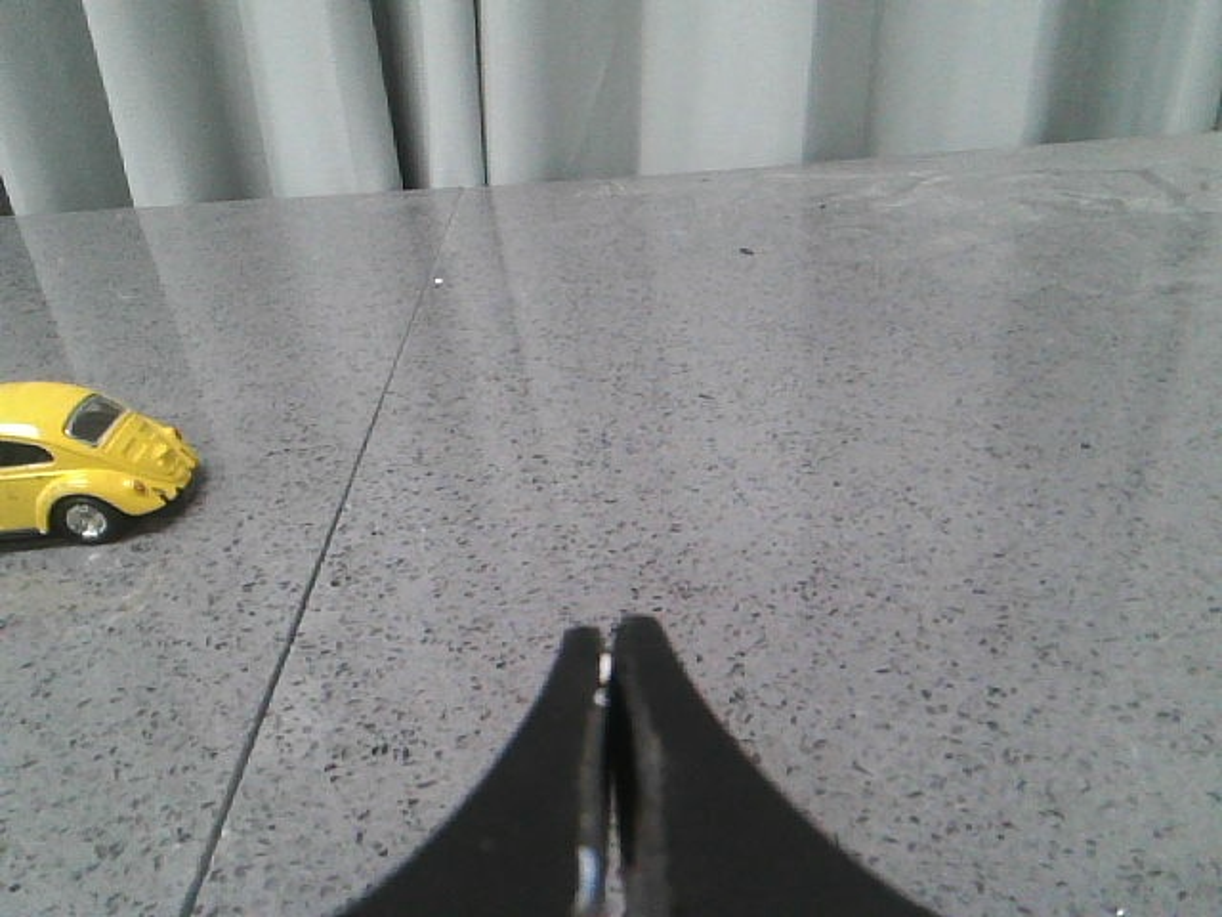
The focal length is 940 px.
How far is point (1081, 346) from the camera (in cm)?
36.8
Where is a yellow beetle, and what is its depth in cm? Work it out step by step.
Location: (86, 463)
Edge pixels: (99, 394), (99, 541)
Apparent size = 541 - 394 = 147 px
Physical size ≈ 4.7 cm
Depth = focal length * physical size / apparent size = 940 * 4.7 / 147 = 30.1 cm
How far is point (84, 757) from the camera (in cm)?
20.9
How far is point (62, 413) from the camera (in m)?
0.285
